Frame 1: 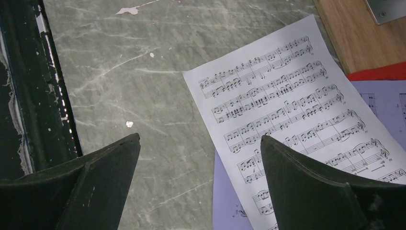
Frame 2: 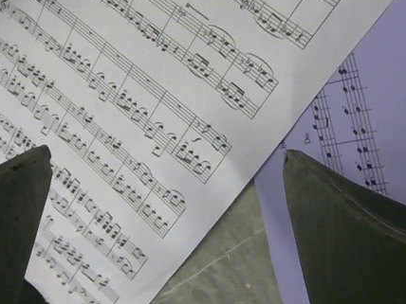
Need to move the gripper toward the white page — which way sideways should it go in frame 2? left
